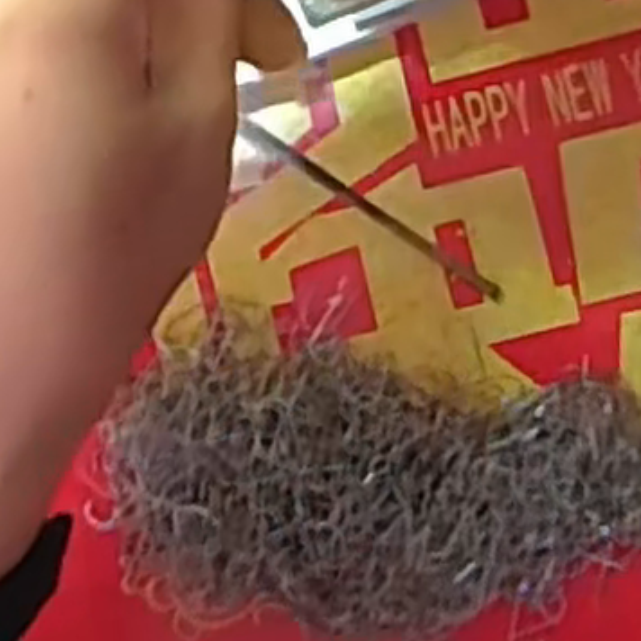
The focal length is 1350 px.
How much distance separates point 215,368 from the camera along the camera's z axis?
427 millimetres

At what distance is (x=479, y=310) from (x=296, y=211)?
0.066m

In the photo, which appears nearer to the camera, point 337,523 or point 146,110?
point 146,110

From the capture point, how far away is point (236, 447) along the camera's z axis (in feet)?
1.363

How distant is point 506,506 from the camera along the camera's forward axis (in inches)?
15.90

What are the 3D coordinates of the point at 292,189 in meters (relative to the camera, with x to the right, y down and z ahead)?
(-0.009, -0.042, 0.430)

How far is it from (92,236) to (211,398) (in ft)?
0.514

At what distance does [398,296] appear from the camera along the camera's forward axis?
42.6 cm

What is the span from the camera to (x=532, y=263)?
42.2cm

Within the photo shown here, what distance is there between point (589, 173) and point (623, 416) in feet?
0.249

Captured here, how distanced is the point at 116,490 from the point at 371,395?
86 mm

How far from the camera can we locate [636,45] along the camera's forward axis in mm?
417

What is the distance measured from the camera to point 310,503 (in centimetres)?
41.0

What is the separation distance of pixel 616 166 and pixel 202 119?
17.8cm

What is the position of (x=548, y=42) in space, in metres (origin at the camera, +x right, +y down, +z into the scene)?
(0.072, -0.088, 0.420)

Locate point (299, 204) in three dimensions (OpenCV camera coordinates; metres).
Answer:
(-0.007, -0.037, 0.430)

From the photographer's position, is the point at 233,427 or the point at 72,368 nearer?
the point at 72,368

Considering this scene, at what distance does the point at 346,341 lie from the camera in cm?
42.6

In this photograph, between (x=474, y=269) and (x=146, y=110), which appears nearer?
(x=146, y=110)

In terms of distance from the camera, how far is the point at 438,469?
0.406 meters

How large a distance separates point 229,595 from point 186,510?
0.098 feet
